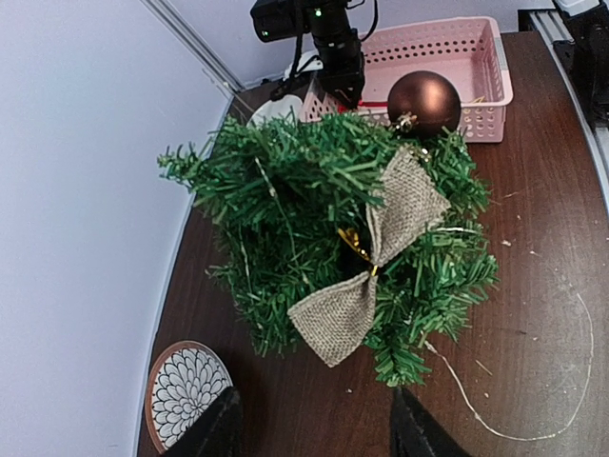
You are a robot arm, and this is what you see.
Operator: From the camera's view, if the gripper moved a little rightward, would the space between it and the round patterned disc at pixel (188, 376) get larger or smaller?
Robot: Larger
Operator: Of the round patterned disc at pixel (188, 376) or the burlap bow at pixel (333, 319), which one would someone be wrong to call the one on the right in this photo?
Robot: The round patterned disc
